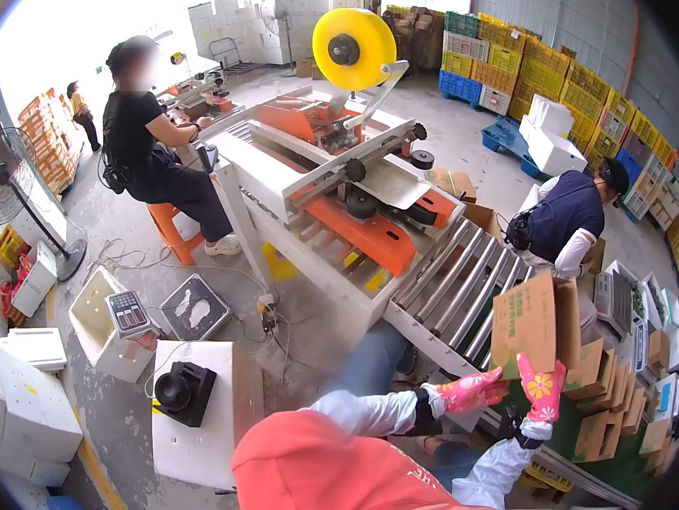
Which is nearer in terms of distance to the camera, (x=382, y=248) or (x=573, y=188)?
(x=382, y=248)

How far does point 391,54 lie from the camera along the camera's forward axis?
39.6cm

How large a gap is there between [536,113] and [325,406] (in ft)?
9.031

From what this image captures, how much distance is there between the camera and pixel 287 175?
1.912 ft

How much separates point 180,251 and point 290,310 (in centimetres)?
68.0

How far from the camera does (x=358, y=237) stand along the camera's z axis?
2.184ft

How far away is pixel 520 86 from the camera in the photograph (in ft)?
6.347

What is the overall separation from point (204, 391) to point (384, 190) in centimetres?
74.2

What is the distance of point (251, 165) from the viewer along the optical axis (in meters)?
0.614

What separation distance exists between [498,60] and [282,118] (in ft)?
9.032

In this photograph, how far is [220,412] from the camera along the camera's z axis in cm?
60.0

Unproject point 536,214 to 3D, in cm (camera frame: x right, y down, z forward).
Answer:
(93.1, -19.2, 95.5)

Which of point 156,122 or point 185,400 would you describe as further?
point 156,122

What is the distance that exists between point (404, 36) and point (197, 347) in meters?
3.879

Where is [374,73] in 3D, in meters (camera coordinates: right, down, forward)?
(0.074, -0.363, 0.426)

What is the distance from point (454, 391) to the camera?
396mm

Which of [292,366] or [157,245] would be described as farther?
[157,245]

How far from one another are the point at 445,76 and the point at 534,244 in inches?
99.46

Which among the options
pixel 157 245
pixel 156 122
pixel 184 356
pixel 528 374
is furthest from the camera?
pixel 157 245

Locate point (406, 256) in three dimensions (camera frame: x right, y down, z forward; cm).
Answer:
(16.6, 0.5, 63.5)

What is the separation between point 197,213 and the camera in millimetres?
1090

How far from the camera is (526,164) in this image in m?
1.735

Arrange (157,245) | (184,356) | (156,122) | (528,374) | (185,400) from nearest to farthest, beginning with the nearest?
1. (528,374)
2. (185,400)
3. (184,356)
4. (156,122)
5. (157,245)
